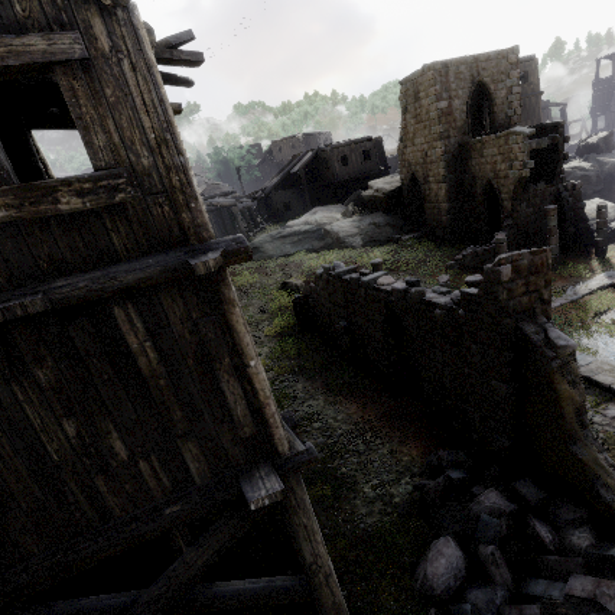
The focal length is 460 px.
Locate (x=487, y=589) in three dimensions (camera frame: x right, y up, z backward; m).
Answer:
(3.25, -5.11, -7.65)

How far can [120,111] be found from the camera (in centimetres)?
481

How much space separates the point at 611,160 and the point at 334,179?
22.6 m

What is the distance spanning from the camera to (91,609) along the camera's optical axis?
17.8ft

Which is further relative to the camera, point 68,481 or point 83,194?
point 68,481

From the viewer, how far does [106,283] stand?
4.84 metres

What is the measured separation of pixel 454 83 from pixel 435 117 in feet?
6.88

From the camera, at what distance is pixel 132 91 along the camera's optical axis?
482 cm

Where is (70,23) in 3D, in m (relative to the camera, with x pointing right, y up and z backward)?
(-2.12, 2.50, -4.61)

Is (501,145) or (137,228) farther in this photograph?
(501,145)

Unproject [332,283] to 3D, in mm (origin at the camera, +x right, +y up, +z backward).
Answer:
(1018, 843, -18407)

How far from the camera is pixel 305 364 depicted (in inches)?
755

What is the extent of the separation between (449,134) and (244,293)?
52.4ft

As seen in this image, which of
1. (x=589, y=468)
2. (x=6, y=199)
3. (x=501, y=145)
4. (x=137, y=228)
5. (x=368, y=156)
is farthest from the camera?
(x=368, y=156)

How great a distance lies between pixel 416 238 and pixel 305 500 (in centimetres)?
2864

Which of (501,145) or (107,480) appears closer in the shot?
(107,480)

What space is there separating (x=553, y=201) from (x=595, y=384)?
16.6 metres

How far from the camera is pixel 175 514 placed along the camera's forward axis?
17.9ft

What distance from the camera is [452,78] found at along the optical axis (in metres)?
29.1

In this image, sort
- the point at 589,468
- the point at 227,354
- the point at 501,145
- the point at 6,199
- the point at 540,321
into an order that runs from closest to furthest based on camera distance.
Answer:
the point at 6,199 < the point at 227,354 < the point at 589,468 < the point at 540,321 < the point at 501,145

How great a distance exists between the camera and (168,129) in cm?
497

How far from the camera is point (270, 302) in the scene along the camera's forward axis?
26.9 m

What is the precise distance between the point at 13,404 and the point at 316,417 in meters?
11.2
